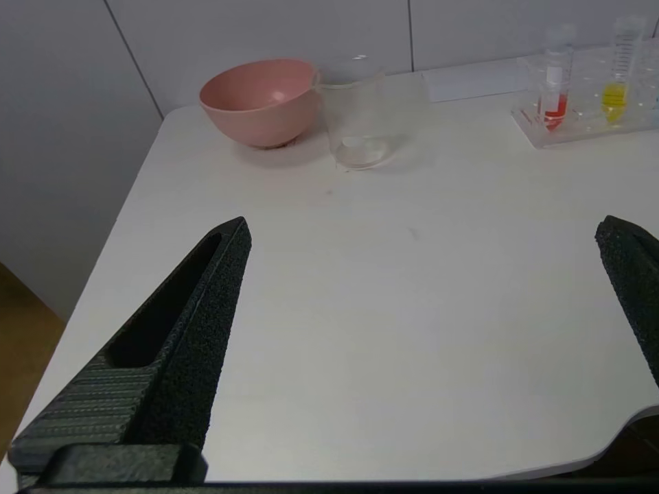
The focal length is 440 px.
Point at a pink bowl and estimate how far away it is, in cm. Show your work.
Pixel: (272, 114)
Endpoints: (206, 111), (318, 97)
Size in pixels = sqrt((318 - 206)^2 + (111 - 97)^2) = 113 px
Real size: about 12.8 cm
Depth = focal length * real size / size in pixels = 440 * 12.8 / 113 = 49.8 cm
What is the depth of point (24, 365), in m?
1.293
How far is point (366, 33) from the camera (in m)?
0.651
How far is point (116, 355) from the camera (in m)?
0.074
